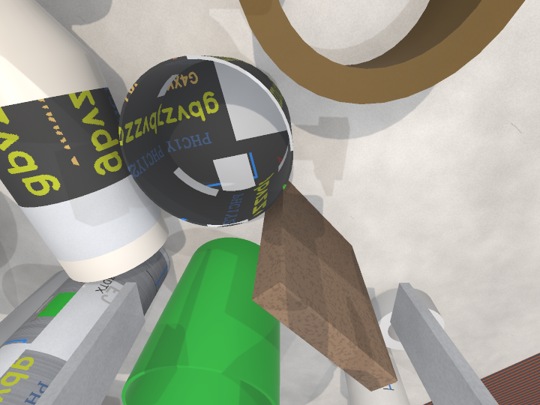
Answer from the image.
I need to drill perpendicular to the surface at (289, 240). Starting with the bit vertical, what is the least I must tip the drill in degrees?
90 deg

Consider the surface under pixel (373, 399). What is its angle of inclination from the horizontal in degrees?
90 deg

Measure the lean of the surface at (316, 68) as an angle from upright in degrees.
90 deg

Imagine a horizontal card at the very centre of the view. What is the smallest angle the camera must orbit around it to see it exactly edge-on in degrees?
61 deg

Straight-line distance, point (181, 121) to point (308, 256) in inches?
4 inches

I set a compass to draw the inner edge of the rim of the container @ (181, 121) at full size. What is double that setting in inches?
3 inches

